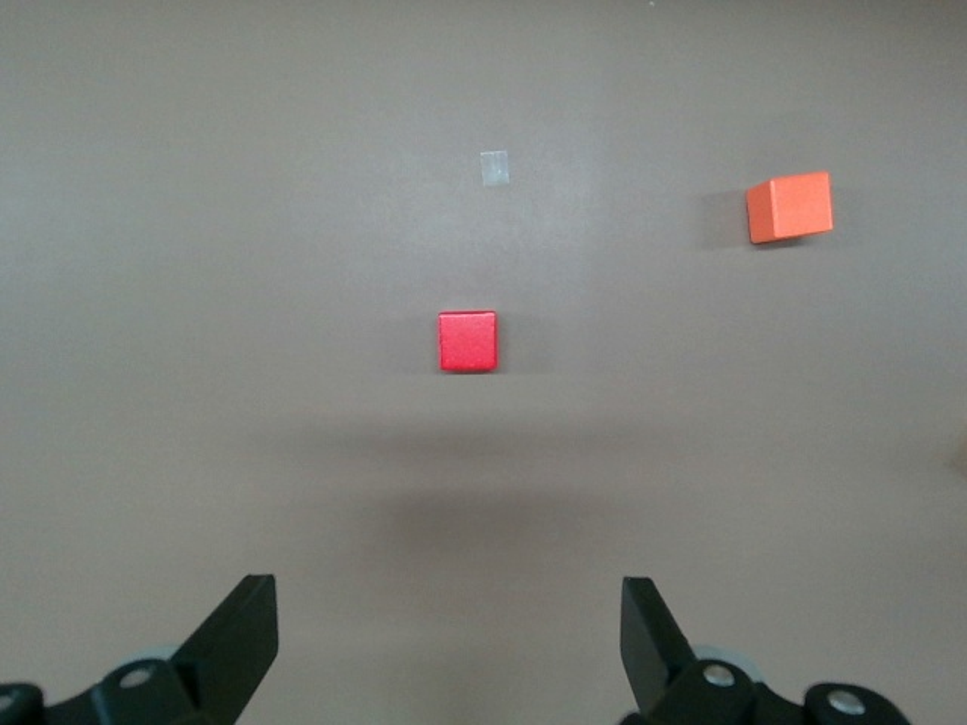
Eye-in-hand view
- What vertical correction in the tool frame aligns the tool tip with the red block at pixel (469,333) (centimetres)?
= up: 6.3
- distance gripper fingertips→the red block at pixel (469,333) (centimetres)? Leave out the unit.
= 35.0
